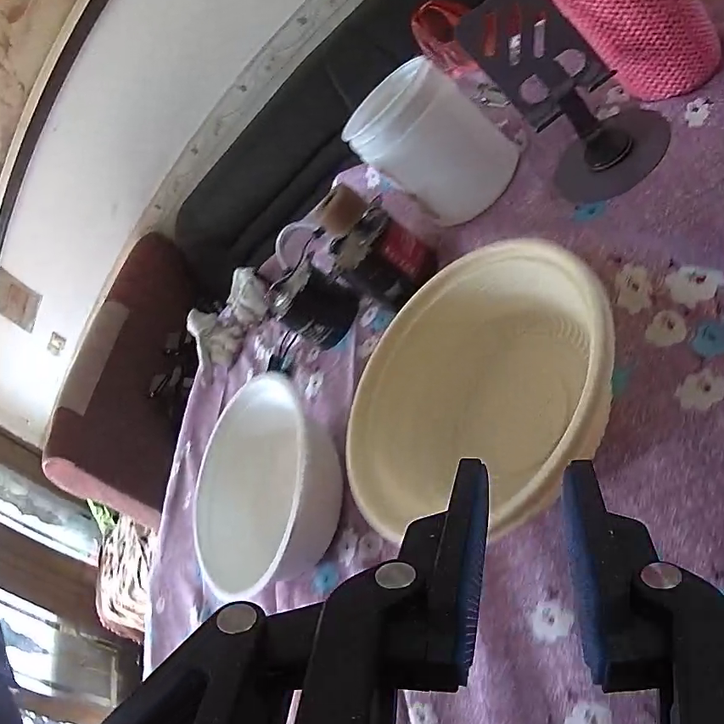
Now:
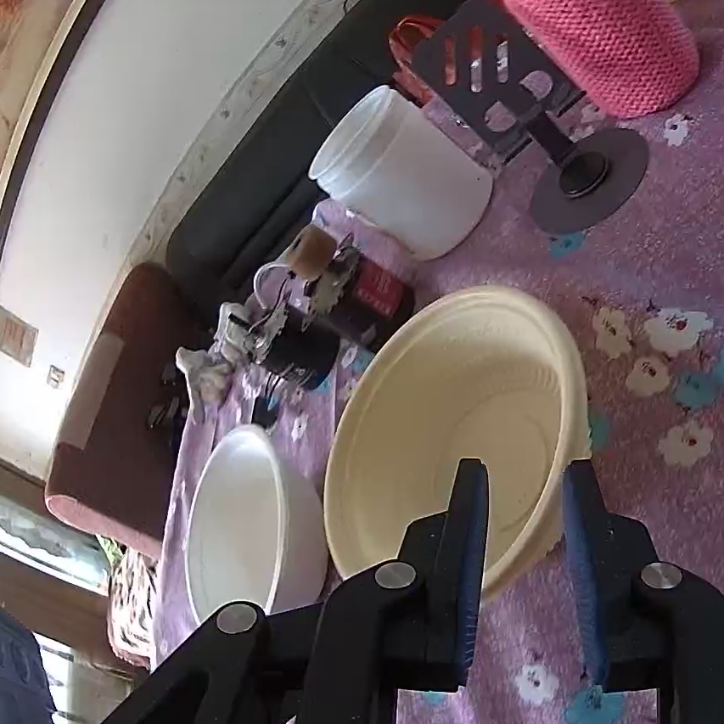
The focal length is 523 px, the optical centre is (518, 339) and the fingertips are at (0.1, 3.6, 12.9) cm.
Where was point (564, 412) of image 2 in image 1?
[593, 352]
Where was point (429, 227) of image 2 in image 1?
[455, 194]
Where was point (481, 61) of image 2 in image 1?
[520, 37]
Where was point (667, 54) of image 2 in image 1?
[692, 43]
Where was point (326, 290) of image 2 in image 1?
[352, 248]
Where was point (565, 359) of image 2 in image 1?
[594, 305]
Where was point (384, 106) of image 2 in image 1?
[420, 76]
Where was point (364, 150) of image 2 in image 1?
[400, 115]
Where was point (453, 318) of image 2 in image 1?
[482, 271]
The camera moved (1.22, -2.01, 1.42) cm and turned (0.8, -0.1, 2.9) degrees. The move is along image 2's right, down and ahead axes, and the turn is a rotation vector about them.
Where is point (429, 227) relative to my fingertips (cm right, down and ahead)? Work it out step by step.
In image 1: (455, 194)
Lens distortion: too large to triangulate
Depth ≈ 34.3 cm
Right of the camera ≈ -6.0 cm
Down from the camera ≈ -7.5 cm
Offset = (right, down, depth) − fingertips = (-6.0, -7.5, 34.3) − (0.1, 3.6, 12.9) = (-6.1, -11.1, 21.4) cm
Would closing now pinch that exact spot? no
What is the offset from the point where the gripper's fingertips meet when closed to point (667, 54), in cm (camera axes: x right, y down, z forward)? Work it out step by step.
In image 1: (692, 43)
Lens distortion: too large to triangulate
Depth ≈ 25.4 cm
Right of the camera ≈ 8.4 cm
Down from the camera ≈ -16.0 cm
Offset = (right, down, depth) − fingertips = (8.4, -16.0, 25.4) − (0.1, 3.6, 12.9) = (8.3, -19.6, 12.5) cm
Would closing now pinch that exact spot? no
